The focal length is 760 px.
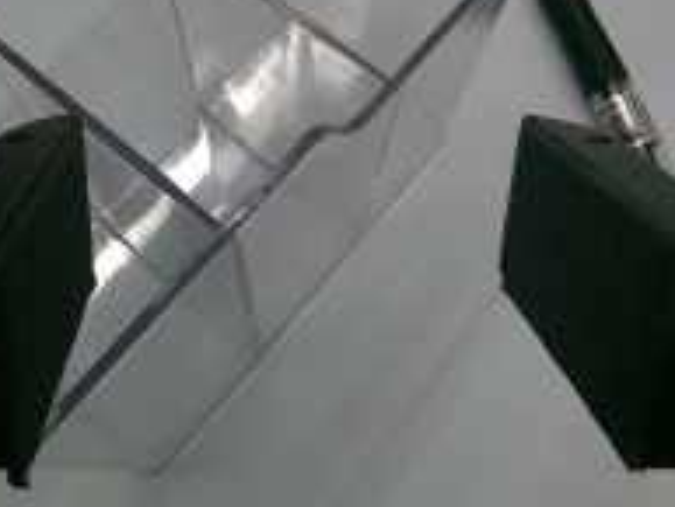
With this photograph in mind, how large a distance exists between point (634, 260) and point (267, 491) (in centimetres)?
12.8

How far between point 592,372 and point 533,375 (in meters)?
0.11

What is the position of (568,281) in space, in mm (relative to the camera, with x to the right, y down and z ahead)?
(28, 3, 99)

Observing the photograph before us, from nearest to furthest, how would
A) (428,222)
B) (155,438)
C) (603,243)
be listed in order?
(603,243) < (155,438) < (428,222)

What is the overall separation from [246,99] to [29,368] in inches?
5.86

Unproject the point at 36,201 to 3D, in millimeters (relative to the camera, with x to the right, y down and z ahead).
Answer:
(-34, -6, 81)

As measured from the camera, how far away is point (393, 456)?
19.2cm

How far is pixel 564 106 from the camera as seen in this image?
8.72 inches

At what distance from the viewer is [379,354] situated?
0.20 m

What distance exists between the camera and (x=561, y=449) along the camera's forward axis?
194mm

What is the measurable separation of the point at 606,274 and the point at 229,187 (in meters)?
0.14

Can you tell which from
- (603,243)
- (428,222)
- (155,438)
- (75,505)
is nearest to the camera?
(603,243)

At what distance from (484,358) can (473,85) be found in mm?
78

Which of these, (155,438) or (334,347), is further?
(334,347)

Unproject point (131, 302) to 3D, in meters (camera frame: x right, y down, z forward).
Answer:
(-0.056, 0.013, 0.201)

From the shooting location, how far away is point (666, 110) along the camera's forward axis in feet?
0.73

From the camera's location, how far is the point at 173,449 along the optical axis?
187 mm

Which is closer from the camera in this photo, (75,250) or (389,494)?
(75,250)

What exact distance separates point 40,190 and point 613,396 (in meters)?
0.07

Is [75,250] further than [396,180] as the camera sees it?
No

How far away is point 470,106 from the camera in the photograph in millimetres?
221

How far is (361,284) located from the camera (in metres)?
0.20

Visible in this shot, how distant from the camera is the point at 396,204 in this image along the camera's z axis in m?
0.21
